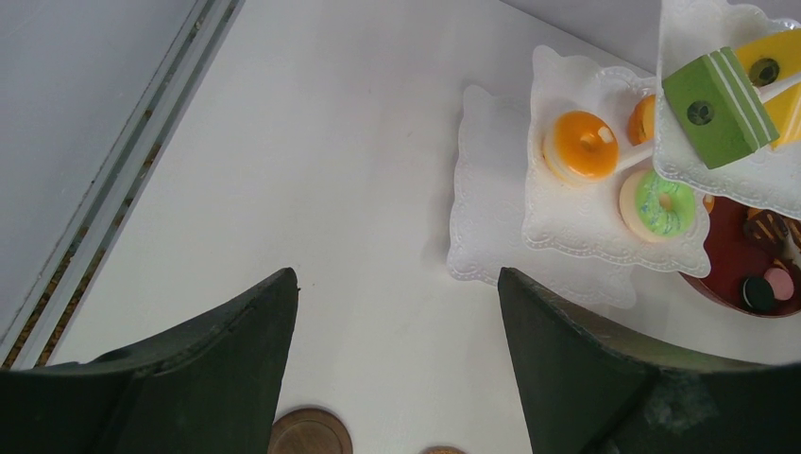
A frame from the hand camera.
Along the gripper's pointing direction, would the white three-tier stand at <491, 218> lie beyond a 60 centimetres advance? Answer: no
Tell me whether the white three-tier stand at <491, 218> sits left of the fingers. Answer: no
